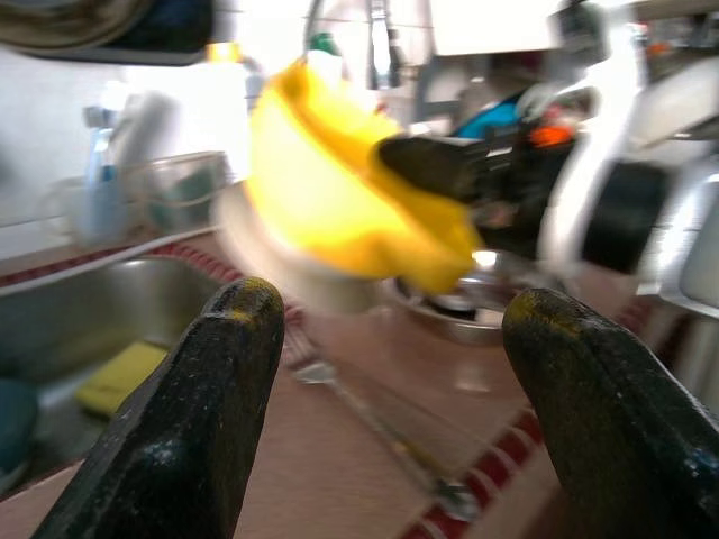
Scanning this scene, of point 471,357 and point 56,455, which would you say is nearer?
point 471,357

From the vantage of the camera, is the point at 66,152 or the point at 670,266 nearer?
the point at 670,266

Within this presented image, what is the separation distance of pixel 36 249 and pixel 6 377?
0.15 metres

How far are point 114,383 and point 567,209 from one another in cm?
50.0

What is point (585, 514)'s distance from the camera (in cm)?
7.1

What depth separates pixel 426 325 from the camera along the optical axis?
328mm

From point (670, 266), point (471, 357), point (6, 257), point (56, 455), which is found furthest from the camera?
point (6, 257)

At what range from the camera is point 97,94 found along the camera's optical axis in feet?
1.76

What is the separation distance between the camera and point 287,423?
25.3cm

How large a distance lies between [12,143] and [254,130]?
0.46 m

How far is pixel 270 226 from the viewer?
0.20 metres

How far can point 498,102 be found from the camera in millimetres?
809

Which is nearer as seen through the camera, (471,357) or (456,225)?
(456,225)

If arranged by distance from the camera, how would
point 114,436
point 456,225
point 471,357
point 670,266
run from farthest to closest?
point 471,357
point 456,225
point 670,266
point 114,436

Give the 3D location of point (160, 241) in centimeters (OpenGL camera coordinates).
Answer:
(-24.1, 3.0, -53.4)

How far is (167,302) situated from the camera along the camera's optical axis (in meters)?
0.54

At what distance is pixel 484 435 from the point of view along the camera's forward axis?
0.790ft

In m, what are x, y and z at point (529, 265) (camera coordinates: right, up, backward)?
(0.075, 0.001, -0.202)

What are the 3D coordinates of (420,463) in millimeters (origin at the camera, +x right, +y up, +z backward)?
(29, -98, -224)

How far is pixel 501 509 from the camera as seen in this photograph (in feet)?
0.71

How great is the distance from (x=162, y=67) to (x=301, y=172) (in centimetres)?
51.6

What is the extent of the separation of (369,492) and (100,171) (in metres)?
0.47

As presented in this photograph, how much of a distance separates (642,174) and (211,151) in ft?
1.74
